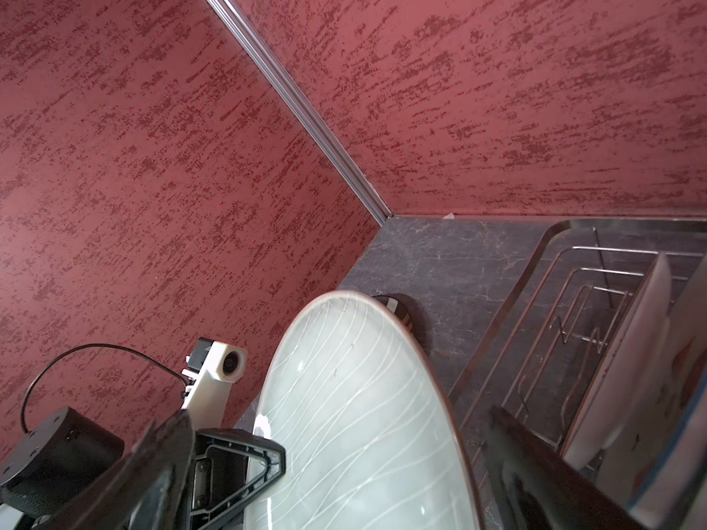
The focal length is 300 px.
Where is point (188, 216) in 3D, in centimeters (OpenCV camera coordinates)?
(-35.5, -9.8, 61.4)

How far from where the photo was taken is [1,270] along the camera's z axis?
1.546 feet

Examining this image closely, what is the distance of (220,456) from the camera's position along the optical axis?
23.6cm

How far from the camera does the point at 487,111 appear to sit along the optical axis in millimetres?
432

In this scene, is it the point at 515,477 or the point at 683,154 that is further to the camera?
the point at 683,154

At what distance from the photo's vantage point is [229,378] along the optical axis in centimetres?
28.1

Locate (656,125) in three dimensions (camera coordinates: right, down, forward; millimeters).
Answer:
(316, -138, 331)

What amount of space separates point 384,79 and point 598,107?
29.8cm

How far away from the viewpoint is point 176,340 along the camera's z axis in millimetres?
634

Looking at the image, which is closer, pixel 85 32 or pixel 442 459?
pixel 442 459

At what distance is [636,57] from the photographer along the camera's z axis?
0.974 ft

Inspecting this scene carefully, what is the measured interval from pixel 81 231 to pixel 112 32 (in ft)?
1.145

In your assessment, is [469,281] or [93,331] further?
[93,331]

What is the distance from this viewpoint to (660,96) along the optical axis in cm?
31.1

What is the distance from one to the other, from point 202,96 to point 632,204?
754 millimetres

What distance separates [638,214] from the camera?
0.425 metres

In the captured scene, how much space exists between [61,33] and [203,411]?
653mm
